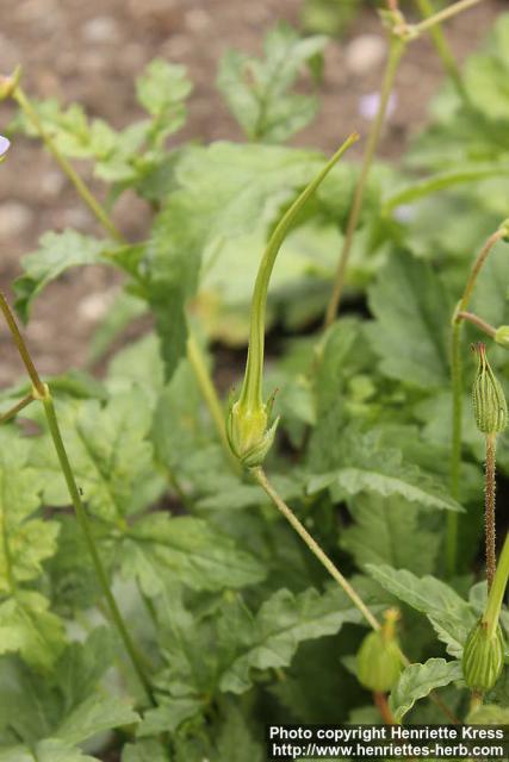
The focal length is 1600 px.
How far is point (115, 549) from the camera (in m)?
0.436
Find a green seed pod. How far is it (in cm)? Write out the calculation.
Pixel: (380, 656)
Endpoints: (374, 689), (390, 609)
Apparent size = sqrt((390 - 374)^2 + (689 - 609)^2) = 82 px
True size ≈ 1.6 cm
Depth = focal length * true size / apparent size = 1600 * 1.6 / 82 = 31.2 cm
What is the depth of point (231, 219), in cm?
46.0
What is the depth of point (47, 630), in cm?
41.5
